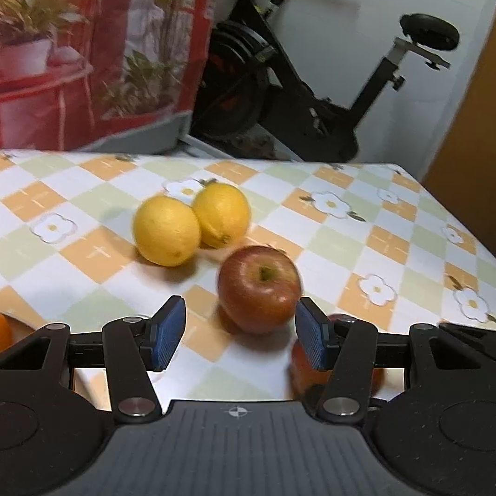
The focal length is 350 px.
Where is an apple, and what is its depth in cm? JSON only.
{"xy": [259, 286], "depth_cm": 23.3}
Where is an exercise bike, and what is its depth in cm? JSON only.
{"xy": [239, 97], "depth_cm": 132.5}
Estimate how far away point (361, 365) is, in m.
0.076
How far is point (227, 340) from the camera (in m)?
0.251
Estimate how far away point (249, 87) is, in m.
1.282
